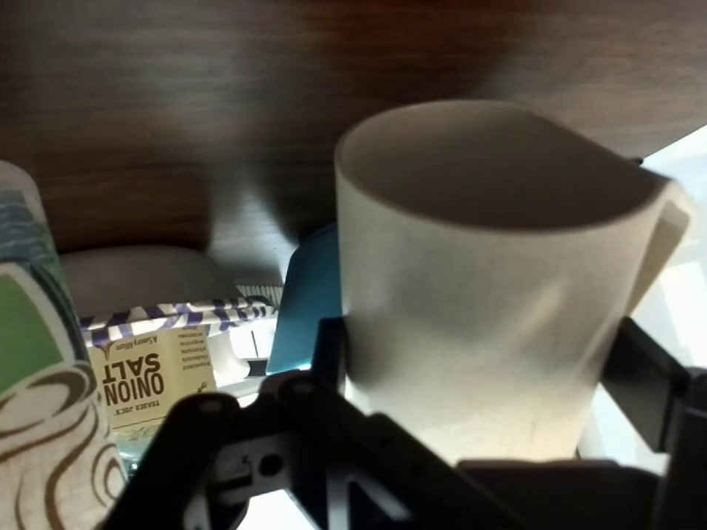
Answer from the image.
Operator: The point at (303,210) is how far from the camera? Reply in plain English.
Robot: I'd estimate 240 millimeters.
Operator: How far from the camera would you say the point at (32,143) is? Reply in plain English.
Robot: About 133 millimeters.
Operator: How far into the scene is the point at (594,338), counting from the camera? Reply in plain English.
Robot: That's 127 millimeters.
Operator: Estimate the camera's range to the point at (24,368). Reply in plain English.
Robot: 120 millimeters, roughly.
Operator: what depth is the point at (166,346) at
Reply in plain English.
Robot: That's 249 millimeters.
